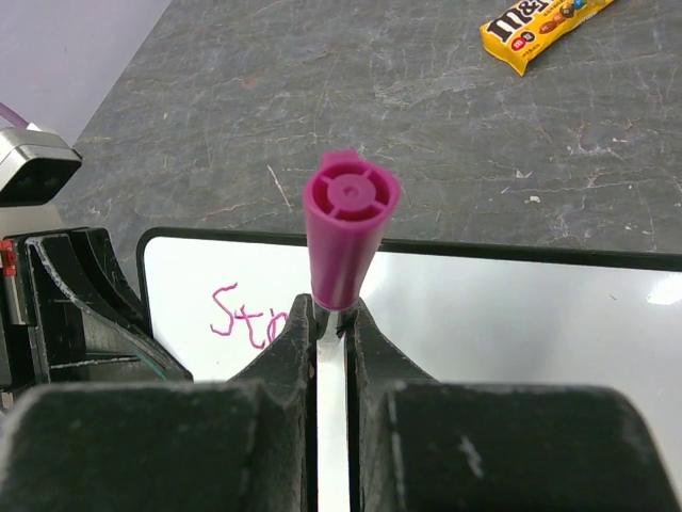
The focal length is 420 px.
**Question:** Now find how far point (489,326) is from point (288,305). Report lengths in cm. Just the number.
**Answer:** 9.8

**Question:** What is the depth value of point (288,305) (cm)? Just the number.
**Answer:** 21.3

**Question:** Tell which is farther away: point (357,228) or point (489,326).
**Answer:** point (489,326)

**Question:** Distance of point (257,114) from the lens (cm)? Just the number.
**Answer:** 47.1

**Question:** Can you estimate how far point (357,228) is from point (257,114) (cm)? Just the number.
**Answer:** 45.2

**Question:** Let me know the depth of point (195,368). Report lengths in cm. Just the number.
**Answer:** 25.0

